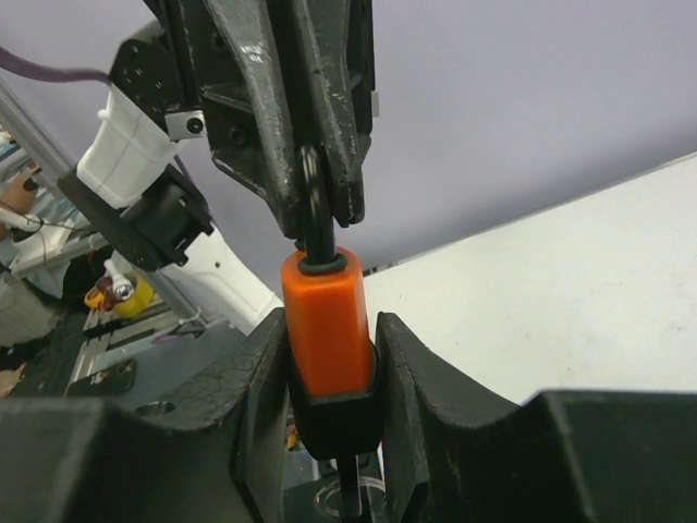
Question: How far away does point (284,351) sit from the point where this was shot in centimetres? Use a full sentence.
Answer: Point (284,351) is at a depth of 11.3 cm.

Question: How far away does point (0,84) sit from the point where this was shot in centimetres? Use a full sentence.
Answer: Point (0,84) is at a depth of 58.7 cm.

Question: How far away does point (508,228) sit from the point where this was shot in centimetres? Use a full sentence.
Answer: Point (508,228) is at a depth of 82.4 cm.

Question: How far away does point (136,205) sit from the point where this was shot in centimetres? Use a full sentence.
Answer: Point (136,205) is at a depth of 46.6 cm.

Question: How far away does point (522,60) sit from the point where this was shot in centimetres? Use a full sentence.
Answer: Point (522,60) is at a depth of 68.3 cm.

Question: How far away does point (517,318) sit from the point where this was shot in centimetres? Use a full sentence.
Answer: Point (517,318) is at a depth of 69.1 cm.

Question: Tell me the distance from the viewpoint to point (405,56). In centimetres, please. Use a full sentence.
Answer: The depth of point (405,56) is 65.5 cm.

